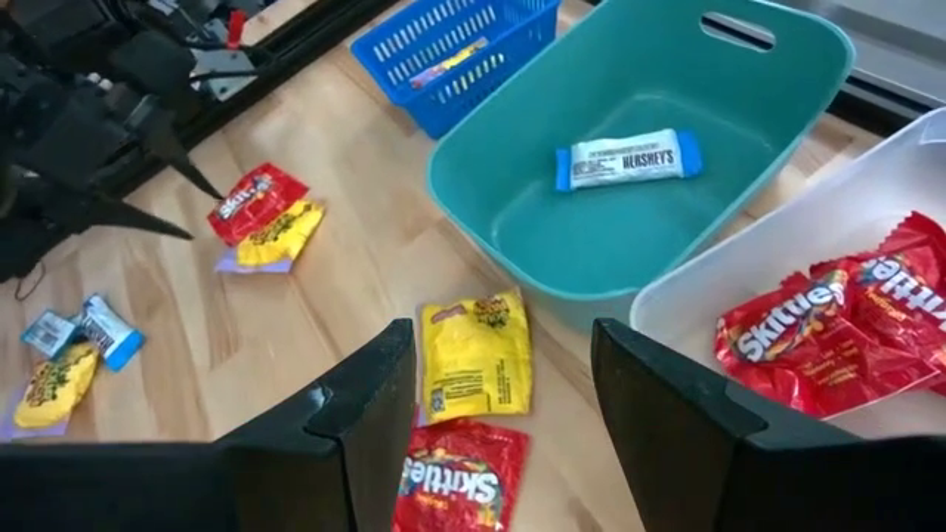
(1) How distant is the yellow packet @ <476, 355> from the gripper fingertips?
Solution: 16.8 cm
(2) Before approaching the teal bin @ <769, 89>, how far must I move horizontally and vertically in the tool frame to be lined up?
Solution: 16.6 cm to the right; 5.3 cm up
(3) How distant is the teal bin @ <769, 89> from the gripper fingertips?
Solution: 26.8 cm
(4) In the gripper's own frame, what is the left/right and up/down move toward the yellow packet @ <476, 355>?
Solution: 0.7 cm to the left; 8.9 cm down
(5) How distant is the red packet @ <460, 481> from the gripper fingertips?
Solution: 17.4 cm
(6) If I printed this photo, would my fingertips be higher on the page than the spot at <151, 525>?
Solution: yes
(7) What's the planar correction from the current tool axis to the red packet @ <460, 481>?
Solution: 1.6 cm to the left; 14.1 cm down
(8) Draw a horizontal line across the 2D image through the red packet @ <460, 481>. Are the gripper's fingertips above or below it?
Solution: above
